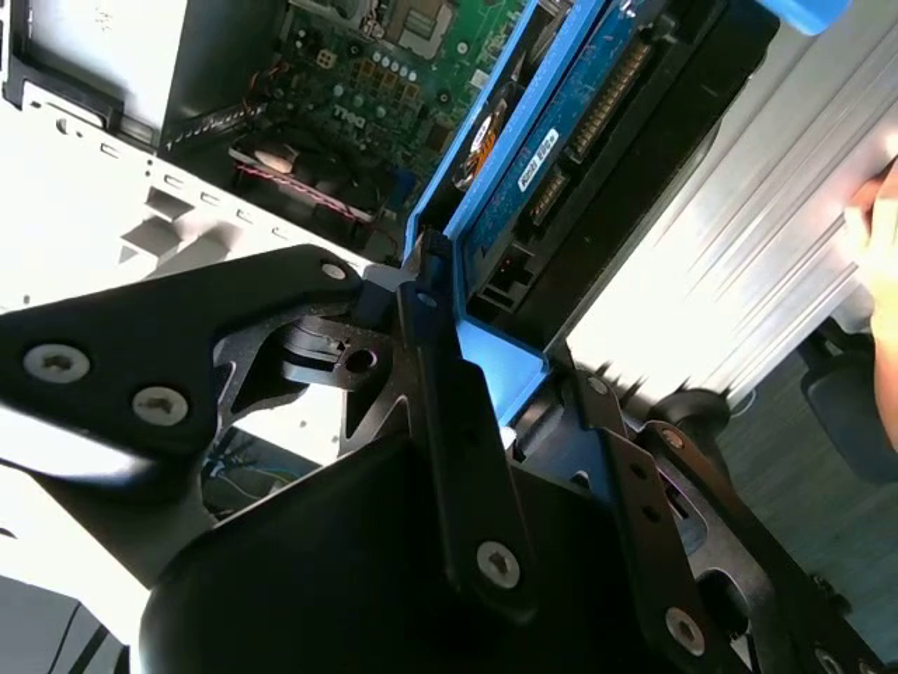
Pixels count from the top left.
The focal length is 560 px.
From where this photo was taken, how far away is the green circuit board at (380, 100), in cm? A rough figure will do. 43 cm.
